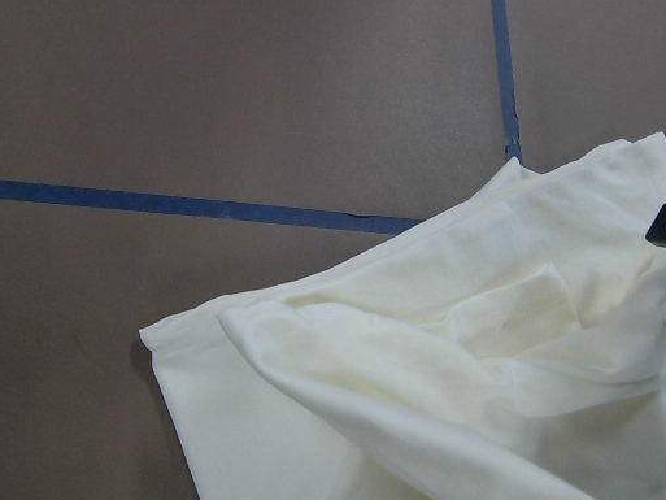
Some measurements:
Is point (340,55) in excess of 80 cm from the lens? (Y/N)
N

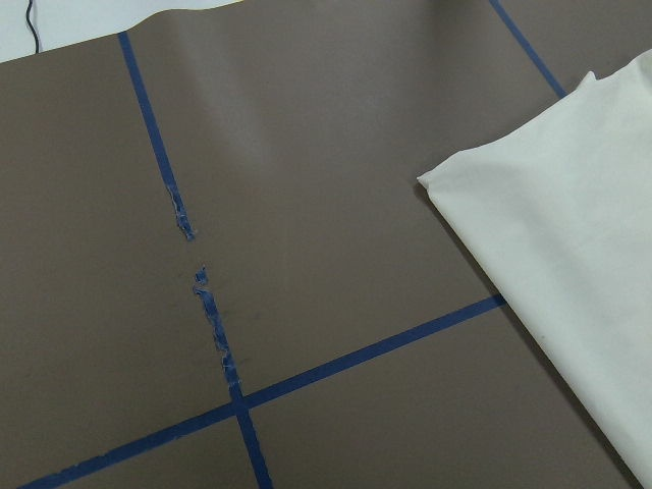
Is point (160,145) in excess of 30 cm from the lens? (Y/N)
Y

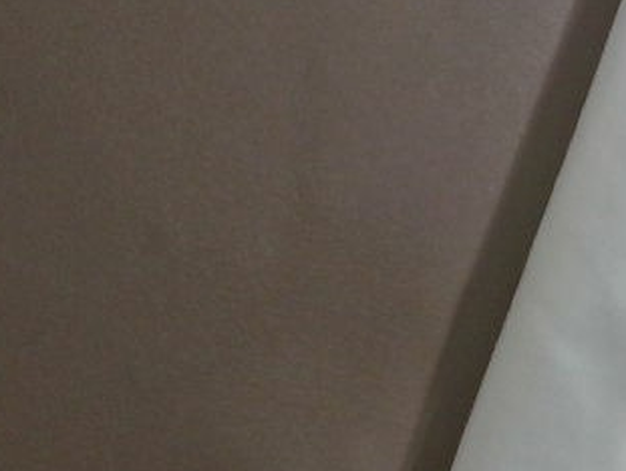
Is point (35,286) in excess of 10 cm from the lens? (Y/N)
Y

